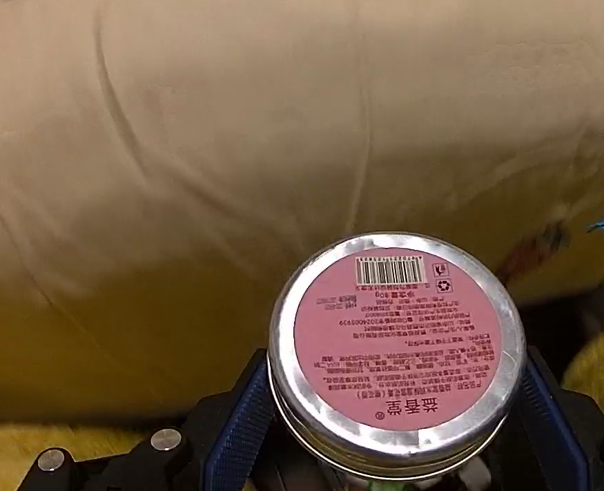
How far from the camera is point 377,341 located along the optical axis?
0.100 m

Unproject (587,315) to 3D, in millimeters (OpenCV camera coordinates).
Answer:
(380, 98, 476)

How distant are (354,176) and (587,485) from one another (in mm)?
126

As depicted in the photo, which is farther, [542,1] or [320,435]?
[542,1]

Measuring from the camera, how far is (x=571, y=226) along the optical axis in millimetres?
215

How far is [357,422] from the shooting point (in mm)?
88

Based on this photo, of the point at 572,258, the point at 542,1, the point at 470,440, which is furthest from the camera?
the point at 572,258

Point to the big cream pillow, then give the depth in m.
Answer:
(294, 78), 0.142 m

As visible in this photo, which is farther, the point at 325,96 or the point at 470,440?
the point at 325,96

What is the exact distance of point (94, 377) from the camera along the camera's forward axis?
7.88 inches

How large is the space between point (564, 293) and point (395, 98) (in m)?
0.281

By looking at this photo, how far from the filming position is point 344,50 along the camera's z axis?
14.4 centimetres

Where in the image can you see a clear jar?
(398,354)

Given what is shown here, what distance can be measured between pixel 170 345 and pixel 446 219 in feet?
0.467

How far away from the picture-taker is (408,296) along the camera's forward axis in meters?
0.107

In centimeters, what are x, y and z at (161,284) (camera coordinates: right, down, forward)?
(-5.7, 1.5, 16.4)

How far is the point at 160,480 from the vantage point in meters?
0.069

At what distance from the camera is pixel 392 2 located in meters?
0.151

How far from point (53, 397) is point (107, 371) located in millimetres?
47
